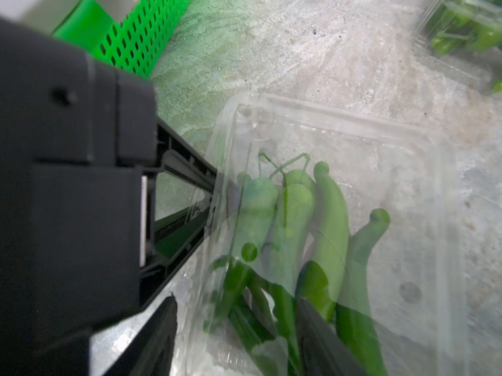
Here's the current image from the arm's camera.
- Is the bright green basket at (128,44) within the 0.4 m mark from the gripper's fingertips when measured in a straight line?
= Yes
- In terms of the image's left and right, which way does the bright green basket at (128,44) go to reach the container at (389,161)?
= right
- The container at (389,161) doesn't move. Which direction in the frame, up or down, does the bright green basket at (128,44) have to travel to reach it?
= down
